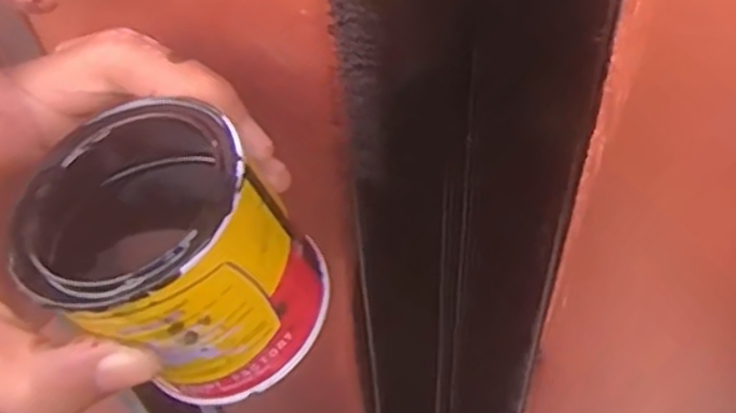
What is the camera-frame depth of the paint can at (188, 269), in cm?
20.7
